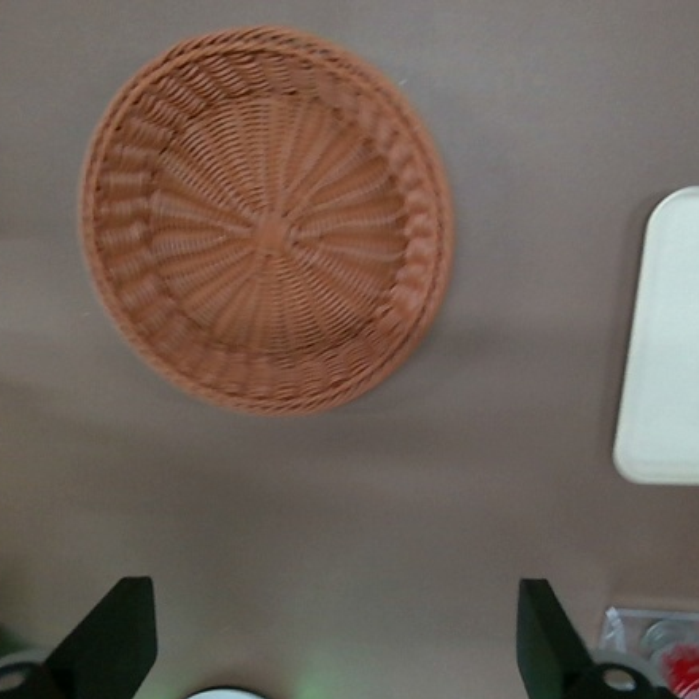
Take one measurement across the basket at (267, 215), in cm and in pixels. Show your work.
Actual size ≈ 28.9 cm
Opposite edges: (81, 220), (451, 220)
Apparent size = 451 − 81 = 370 px
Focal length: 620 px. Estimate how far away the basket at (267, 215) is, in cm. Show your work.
Depth = focal length × actual size ÷ apparent size = 620 × 28.9 ÷ 370 = 48.4 cm
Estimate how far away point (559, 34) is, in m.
0.479
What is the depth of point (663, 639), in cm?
62.6
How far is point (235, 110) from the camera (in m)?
0.489
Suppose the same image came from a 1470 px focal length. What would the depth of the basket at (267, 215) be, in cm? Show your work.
Depth = focal length × actual size ÷ apparent size = 1470 × 28.9 ÷ 370 = 114.8 cm
